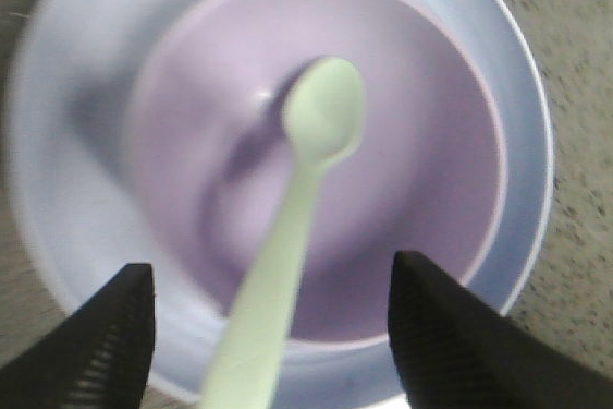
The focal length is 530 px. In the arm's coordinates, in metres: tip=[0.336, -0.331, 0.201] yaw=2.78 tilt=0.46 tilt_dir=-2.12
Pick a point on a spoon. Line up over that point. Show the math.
Spoon: pixel (323, 103)
Spot straight below the gripper: (240, 245)
Error right in the image ~ 0.034 m
Error up in the image ~ 0.061 m
Image right, in the arm's axes = (cos(yaw), sin(yaw)) = (cos(2.78), sin(2.78)) = (-0.935, 0.354)
Image up, in the arm's axes = (-sin(yaw), cos(yaw)) = (-0.354, -0.935)
Move = error right * image right + error up * image up = 0.034 * (-0.935, 0.354) + 0.061 * (-0.354, -0.935) = (-0.053, -0.045) m
Target = tip + move = (0.336, -0.331) + (-0.053, -0.045) = (0.283, -0.376) m
Distance to move = sqrt((-0.053)**2 + (-0.045)**2) = 0.070 m
Lined up before the move (within 0.02 m)? 0.070 >= 0.02, so no
